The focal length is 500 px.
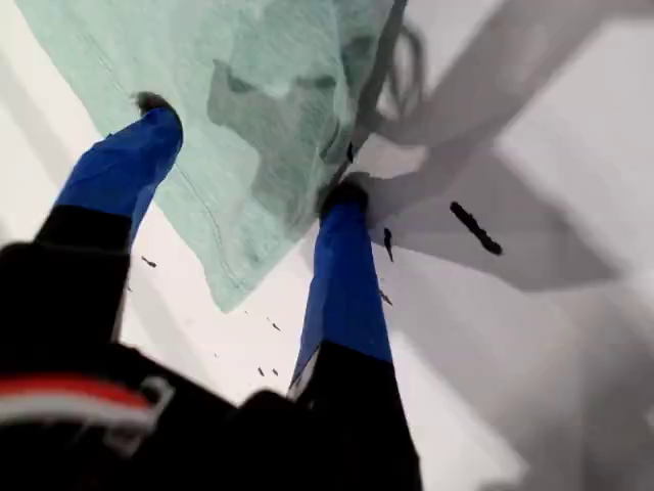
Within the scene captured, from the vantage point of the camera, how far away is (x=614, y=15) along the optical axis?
0.08m

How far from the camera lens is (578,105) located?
3.60 inches

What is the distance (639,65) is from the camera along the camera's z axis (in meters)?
0.08

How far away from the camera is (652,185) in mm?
91

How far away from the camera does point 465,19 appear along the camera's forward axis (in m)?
0.10

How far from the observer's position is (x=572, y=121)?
0.306ft

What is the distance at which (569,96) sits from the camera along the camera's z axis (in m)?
0.09
